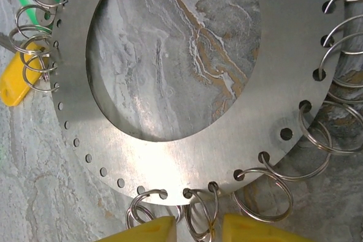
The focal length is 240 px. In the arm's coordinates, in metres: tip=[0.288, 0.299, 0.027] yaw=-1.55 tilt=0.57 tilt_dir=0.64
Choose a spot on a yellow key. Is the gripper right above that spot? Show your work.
Yellow key: pixel (15, 83)
Where the gripper would land: (207, 218)
Gap right in the image ≈ -0.121 m
Gap up in the image ≈ 0.071 m
Image right, in the arm's axes = (cos(yaw), sin(yaw)) = (cos(-1.55), sin(-1.55)) = (0.021, -1.000)
Image up, in the arm's axes = (-sin(yaw), cos(yaw)) = (1.000, 0.021)
Move = gap right × image right + gap up × image up = -0.121 × (0.021, -1.000) + 0.071 × (1.000, 0.021) = (0.068, 0.122) m
Goal = tip + move = (0.288, 0.299) + (0.068, 0.122) = (0.356, 0.421) m
Length of the move = √(0.068² + 0.122²) = 0.140 m
Lined up (within 0.02 m)? 0.140 ≥ 0.02, so no
